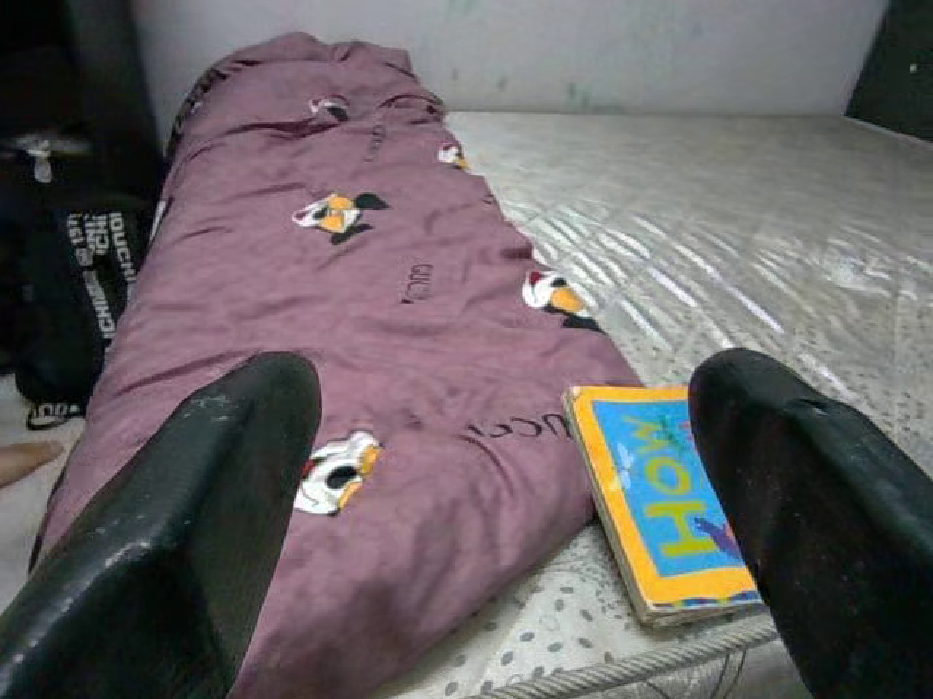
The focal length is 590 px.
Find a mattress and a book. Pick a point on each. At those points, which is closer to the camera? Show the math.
Mattress: at (776, 236), depth ≈ 87.4 cm
Book: at (685, 574), depth ≈ 35.2 cm
Depths: 35.2 < 87.4
Closer to the camera: book
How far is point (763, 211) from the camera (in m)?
0.964
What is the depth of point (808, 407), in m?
0.074
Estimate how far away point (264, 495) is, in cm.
7.9
